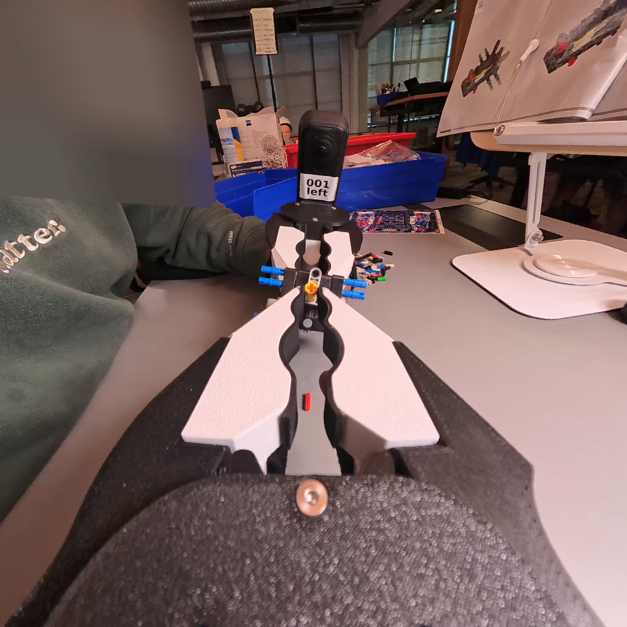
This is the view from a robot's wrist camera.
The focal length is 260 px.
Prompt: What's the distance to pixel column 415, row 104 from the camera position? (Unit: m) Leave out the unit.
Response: 2.886

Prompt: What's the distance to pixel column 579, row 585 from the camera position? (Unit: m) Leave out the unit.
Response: 0.123

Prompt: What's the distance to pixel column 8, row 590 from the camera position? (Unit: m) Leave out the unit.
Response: 0.142

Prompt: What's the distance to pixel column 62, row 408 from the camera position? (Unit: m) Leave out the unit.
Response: 0.217

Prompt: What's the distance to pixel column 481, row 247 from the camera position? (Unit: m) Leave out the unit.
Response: 0.436

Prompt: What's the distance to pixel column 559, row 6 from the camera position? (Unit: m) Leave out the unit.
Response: 0.274

